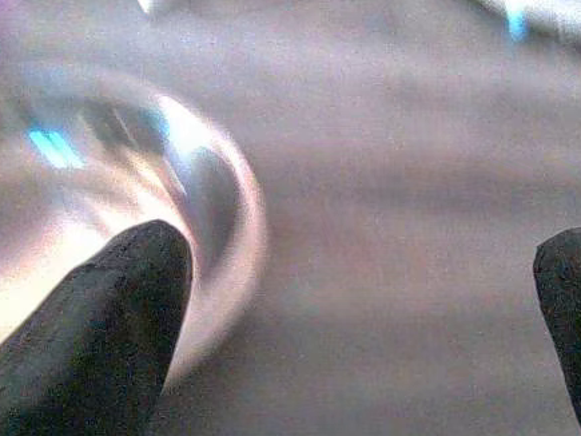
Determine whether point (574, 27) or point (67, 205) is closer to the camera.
Point (67, 205)

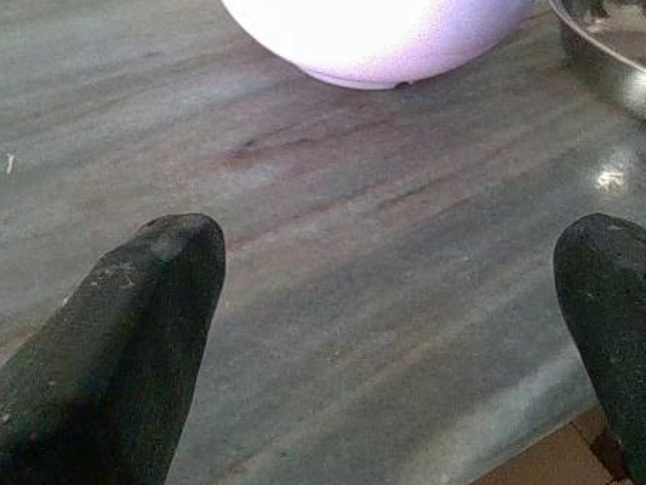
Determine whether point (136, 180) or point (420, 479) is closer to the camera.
Point (420, 479)

